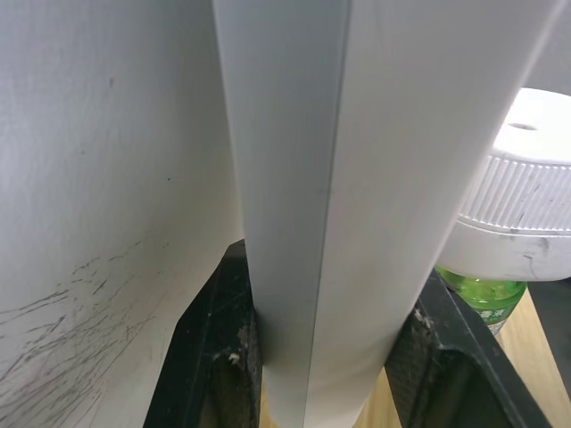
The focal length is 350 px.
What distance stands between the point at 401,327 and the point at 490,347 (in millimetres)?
15

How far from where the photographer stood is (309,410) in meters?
0.084

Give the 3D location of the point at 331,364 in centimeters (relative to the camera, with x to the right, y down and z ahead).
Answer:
(0.9, 3.0, 7.0)

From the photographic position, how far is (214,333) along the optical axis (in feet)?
0.199

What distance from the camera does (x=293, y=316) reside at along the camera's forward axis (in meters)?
0.062

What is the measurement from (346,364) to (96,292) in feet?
0.191

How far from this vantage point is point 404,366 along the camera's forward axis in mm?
66

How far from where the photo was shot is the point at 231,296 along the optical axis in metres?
0.067

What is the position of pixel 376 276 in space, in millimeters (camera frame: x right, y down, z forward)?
(15, 10, 56)

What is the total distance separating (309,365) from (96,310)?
2.05 inches

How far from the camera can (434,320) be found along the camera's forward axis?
0.061 metres

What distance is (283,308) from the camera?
0.063 metres

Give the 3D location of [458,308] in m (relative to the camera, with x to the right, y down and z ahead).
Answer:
(0.031, 0.017, 0.063)

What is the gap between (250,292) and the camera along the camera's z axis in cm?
6.7

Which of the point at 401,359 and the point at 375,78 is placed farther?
the point at 401,359

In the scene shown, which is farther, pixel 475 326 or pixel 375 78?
pixel 475 326

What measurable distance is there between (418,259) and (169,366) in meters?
0.044

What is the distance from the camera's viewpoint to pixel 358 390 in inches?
3.26

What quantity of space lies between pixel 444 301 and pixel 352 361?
2.1 centimetres
